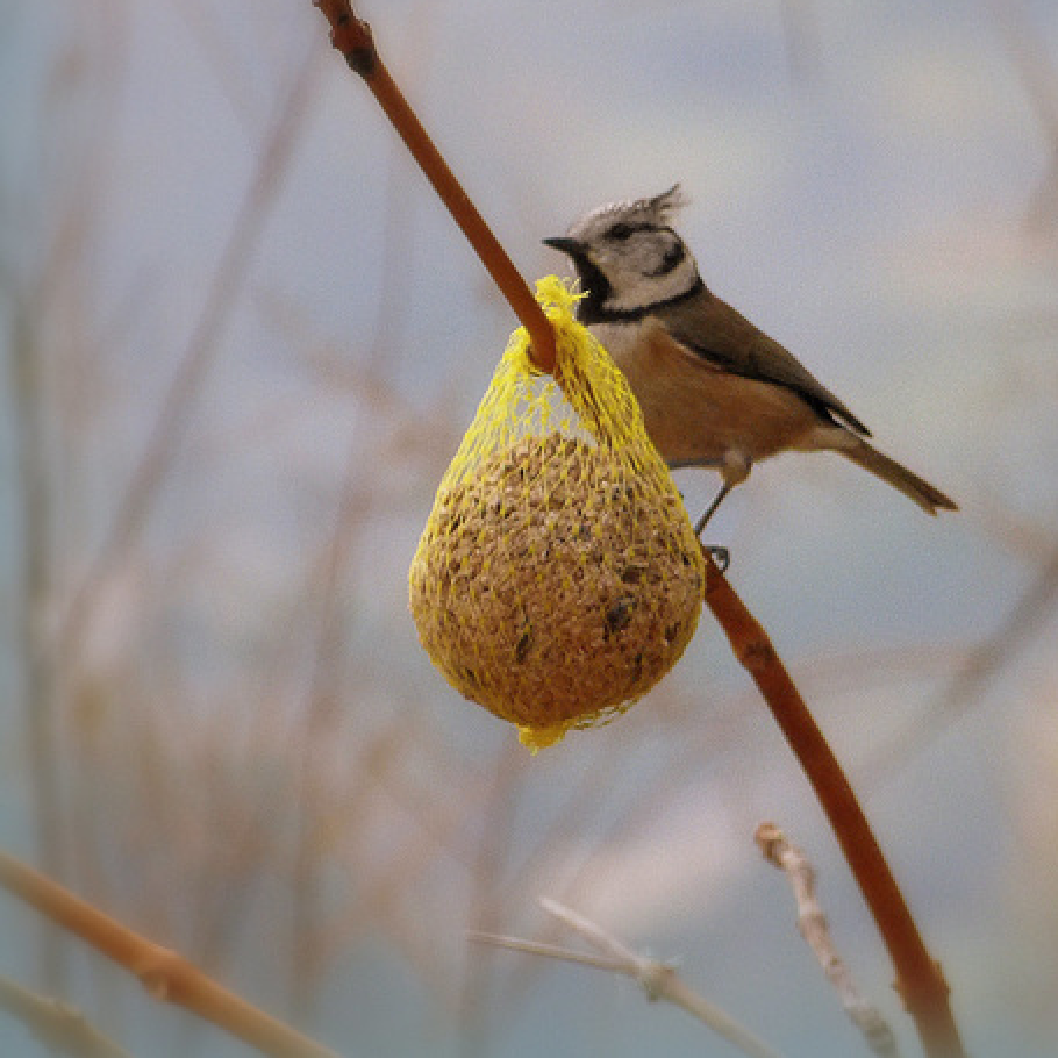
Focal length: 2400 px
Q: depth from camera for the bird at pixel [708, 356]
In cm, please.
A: about 62.6cm
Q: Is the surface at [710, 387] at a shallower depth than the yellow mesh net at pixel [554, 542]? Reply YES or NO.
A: NO
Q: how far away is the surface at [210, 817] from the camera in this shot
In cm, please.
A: about 68.3cm
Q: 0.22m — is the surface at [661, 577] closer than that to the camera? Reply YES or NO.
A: NO
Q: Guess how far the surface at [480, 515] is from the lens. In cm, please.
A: about 48.3cm
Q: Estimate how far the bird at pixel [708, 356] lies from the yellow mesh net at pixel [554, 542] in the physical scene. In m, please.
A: about 0.160m
